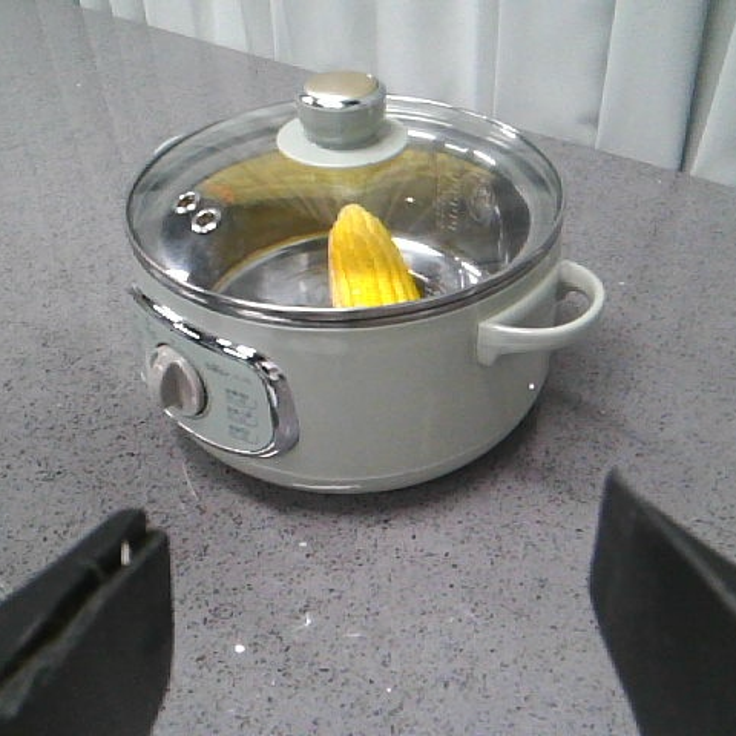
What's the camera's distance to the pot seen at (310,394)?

0.353 m, roughly.

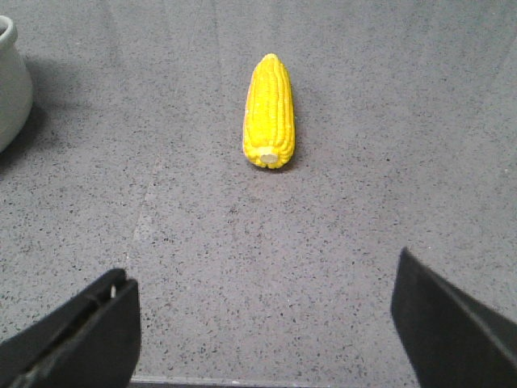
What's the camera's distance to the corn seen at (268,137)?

0.372 m, roughly.

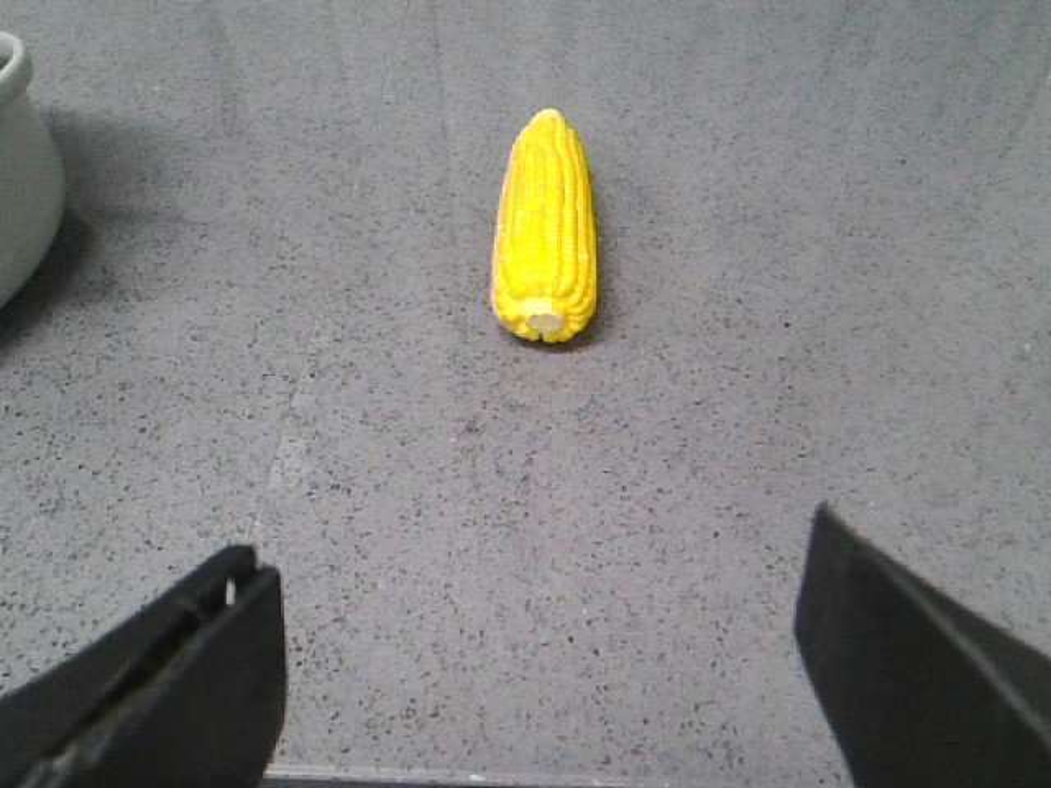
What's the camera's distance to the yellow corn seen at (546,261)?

0.376 m, roughly.

